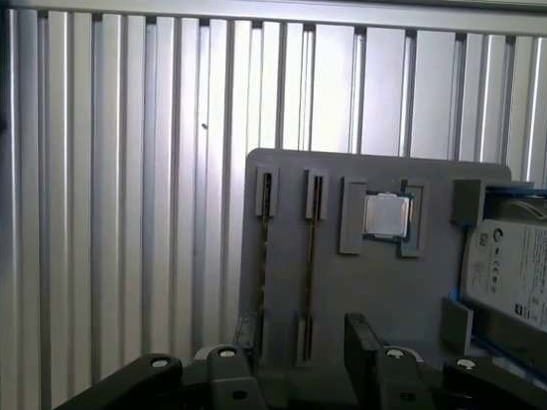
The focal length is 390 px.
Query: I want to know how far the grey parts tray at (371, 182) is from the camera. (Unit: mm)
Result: 298 mm
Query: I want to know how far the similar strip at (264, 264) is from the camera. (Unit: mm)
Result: 297 mm
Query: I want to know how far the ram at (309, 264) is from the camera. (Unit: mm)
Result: 298 mm
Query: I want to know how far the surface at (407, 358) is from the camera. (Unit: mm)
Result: 109 mm
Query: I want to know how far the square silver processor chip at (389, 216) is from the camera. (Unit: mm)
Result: 292 mm
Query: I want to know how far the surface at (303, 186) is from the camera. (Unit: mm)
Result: 296 mm
